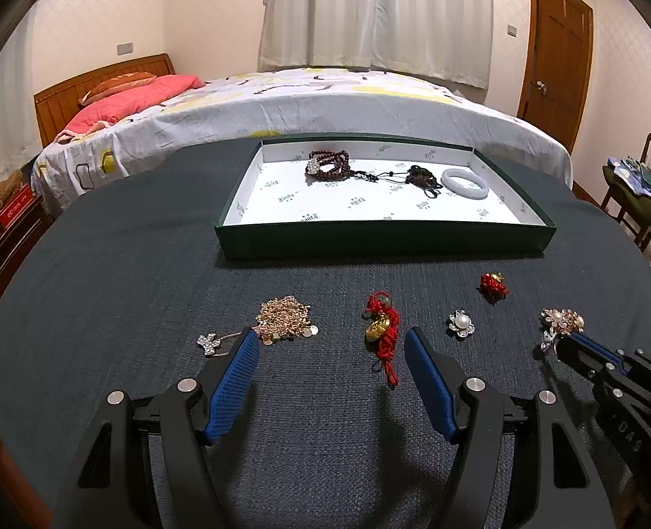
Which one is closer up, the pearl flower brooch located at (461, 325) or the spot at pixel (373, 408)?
spot at pixel (373, 408)
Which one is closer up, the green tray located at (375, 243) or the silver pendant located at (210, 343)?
silver pendant
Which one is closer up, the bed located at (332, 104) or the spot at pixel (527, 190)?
spot at pixel (527, 190)
